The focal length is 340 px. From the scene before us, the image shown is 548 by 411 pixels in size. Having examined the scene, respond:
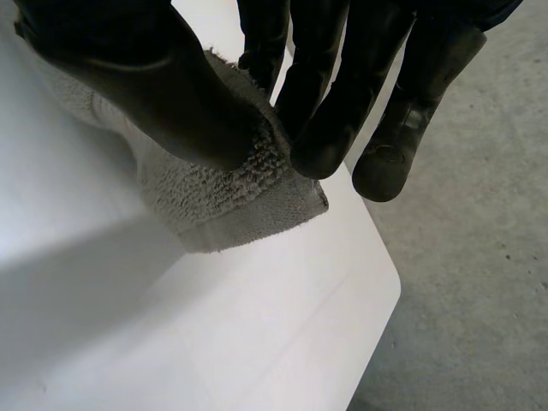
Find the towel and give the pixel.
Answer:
[231, 201]

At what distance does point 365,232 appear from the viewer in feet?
2.288

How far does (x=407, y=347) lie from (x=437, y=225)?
1.025ft

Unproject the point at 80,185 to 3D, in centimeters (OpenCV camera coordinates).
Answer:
(-16.6, -1.5, 29.1)

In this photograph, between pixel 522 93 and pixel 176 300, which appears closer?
pixel 176 300

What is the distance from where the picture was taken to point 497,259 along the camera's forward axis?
2.102 feet

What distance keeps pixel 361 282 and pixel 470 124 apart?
34.8 centimetres

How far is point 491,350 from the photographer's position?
68.8cm

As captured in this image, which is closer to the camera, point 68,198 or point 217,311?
point 68,198

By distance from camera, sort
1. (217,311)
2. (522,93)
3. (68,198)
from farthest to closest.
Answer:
(522,93) > (217,311) > (68,198)

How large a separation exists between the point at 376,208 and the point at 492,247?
0.230m

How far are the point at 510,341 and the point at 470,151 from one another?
0.389 metres

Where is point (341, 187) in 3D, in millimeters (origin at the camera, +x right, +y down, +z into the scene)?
(143, -30, 691)

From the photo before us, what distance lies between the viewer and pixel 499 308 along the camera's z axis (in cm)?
65.9

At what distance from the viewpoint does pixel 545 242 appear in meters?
0.592

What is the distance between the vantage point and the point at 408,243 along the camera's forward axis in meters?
0.727

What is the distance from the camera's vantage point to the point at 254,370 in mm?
363

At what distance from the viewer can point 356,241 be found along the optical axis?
2.129 feet
